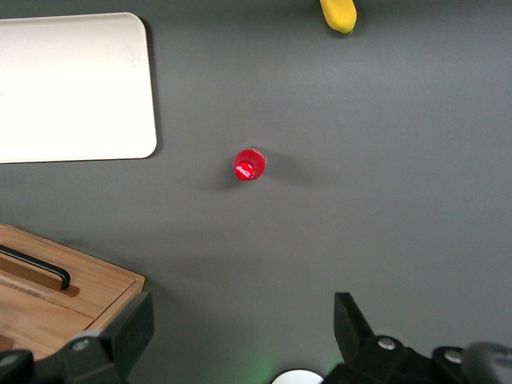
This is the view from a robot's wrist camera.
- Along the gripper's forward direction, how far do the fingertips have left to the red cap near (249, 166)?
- 30.7 cm in the pointing direction.
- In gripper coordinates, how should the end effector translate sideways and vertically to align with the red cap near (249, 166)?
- You'd move 0.7 cm left and 5.3 cm up.
